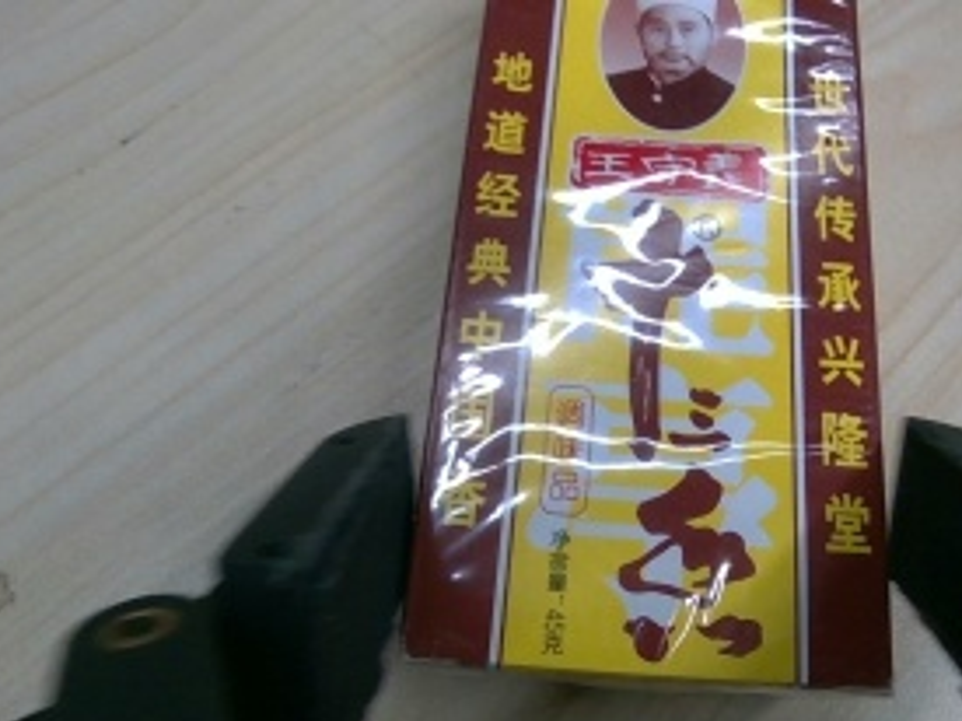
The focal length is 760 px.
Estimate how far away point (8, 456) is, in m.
0.122
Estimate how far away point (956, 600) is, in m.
0.082
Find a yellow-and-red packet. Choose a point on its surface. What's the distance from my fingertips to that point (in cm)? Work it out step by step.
Where the fingertips would meet: at (652, 470), depth ≈ 11.4 cm
Yellow-and-red packet: at (652, 523), depth ≈ 9.5 cm
Forward = object depth - fingertip depth = 9.5 - 11.4 = -1.9 cm
Right of the fingertips ≈ -0.2 cm
Down from the fingertips ≈ 0.5 cm
Distance = sqrt(forward^2 + right^2 + down^2) = sqrt((-1.9)^2 + (-0.2)^2 + 0.5^2) = 2.0 cm
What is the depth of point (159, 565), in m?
0.117
